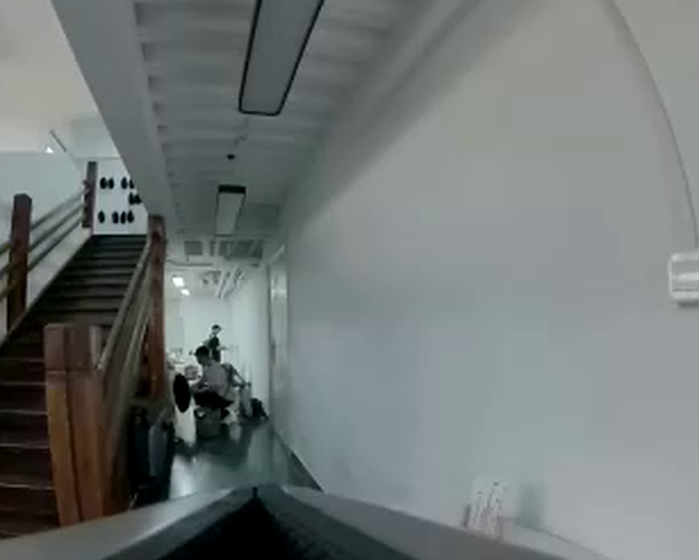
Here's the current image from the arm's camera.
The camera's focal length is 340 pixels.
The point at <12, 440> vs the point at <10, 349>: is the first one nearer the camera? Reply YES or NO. YES
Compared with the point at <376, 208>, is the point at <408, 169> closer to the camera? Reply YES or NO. YES
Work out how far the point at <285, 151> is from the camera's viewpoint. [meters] 2.65 meters or so.
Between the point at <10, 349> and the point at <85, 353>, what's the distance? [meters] They're about 2.23 meters apart.
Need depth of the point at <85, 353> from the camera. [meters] 0.88 meters.
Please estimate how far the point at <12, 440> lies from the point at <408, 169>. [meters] Looks like 2.66 meters.
